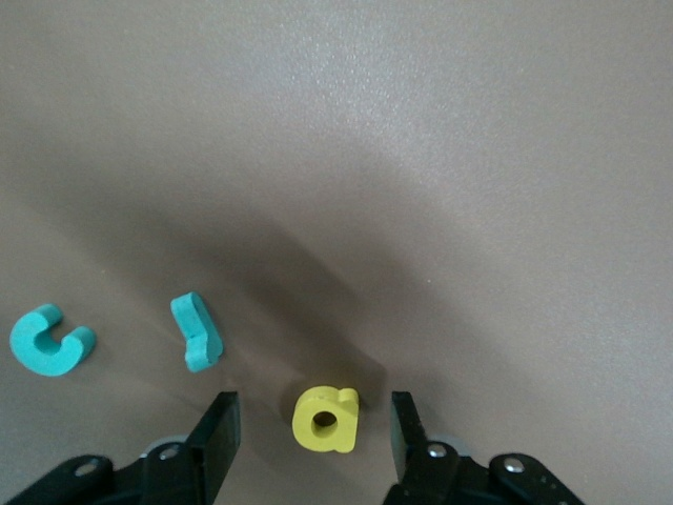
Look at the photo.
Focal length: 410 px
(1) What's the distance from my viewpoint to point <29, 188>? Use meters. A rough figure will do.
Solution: roughly 0.14 m
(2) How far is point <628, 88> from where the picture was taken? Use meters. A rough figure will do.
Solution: roughly 0.14 m
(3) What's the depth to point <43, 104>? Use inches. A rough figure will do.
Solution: roughly 5 in
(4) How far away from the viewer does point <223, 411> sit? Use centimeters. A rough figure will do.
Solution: roughly 14 cm
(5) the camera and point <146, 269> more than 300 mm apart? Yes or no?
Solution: no
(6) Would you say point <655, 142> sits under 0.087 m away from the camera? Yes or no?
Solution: no
